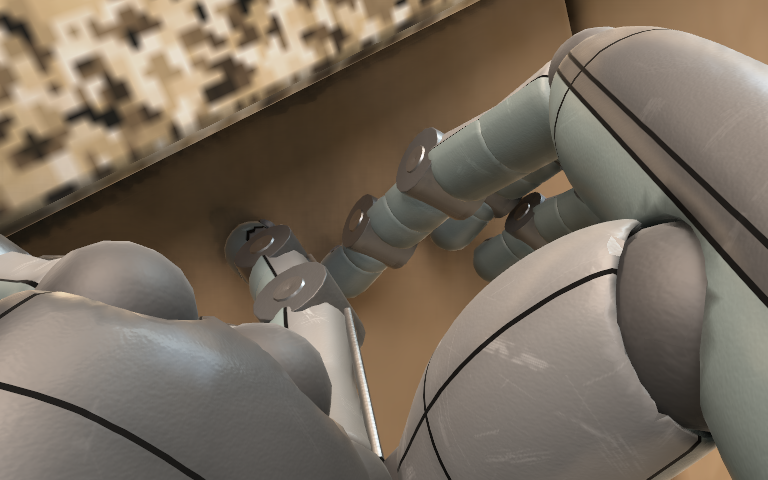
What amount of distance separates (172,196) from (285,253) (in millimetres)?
39

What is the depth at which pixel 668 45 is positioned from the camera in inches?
4.48

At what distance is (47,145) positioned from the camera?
0.135 meters

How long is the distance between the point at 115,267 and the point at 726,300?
0.221 feet

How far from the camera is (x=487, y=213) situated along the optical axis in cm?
23.6

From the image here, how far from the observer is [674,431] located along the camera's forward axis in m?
0.085

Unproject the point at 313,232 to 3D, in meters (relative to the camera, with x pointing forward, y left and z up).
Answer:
(0.224, 0.022, 0.002)

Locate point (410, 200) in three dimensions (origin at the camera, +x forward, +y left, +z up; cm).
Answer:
(18.7, -0.7, 1.0)

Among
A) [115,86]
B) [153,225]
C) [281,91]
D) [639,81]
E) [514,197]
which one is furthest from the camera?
[514,197]

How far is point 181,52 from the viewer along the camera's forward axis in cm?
14.9

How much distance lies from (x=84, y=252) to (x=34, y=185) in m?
0.060

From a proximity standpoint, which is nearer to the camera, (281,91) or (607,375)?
(607,375)

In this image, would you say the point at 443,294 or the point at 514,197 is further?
the point at 443,294

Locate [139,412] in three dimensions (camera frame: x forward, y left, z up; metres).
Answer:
(0.072, 0.025, -0.017)

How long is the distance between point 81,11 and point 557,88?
9.0 centimetres

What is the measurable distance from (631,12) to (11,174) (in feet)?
0.884

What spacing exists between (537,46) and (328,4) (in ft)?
0.434

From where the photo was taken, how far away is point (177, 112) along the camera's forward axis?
150 millimetres

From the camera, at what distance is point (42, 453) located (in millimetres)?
65

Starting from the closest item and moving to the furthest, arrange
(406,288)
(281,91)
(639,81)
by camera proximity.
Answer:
1. (639,81)
2. (281,91)
3. (406,288)

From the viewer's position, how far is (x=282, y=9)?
163 millimetres

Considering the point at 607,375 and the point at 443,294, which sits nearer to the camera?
the point at 607,375

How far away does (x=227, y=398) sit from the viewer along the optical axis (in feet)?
0.265
